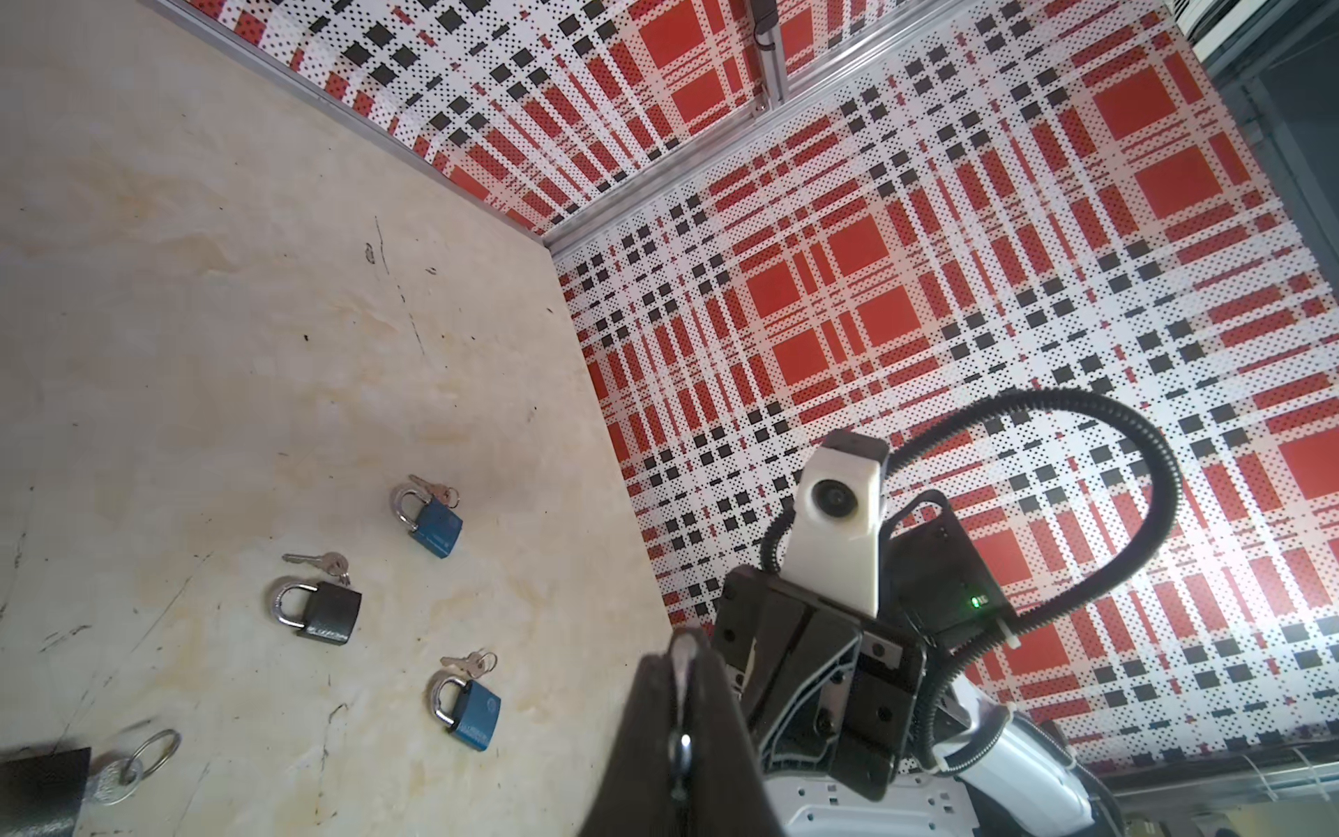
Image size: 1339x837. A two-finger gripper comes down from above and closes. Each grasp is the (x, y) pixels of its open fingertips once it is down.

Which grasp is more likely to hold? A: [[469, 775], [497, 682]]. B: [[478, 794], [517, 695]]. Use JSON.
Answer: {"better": "A", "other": "misses"}

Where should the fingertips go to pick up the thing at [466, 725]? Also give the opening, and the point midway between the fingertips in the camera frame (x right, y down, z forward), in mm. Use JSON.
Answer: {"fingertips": [[443, 753], [474, 670]], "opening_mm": 59, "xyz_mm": [-174, 218, 372]}

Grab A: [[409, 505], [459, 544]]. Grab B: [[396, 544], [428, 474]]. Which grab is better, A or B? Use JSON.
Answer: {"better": "A", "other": "slips"}

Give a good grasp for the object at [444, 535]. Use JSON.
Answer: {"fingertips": [[398, 498], [467, 552]]}

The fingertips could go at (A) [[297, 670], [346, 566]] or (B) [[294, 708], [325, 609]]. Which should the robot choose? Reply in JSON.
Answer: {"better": "A", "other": "finger_hits_object"}

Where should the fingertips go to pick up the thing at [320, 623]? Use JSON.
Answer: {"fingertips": [[296, 659], [328, 568]]}

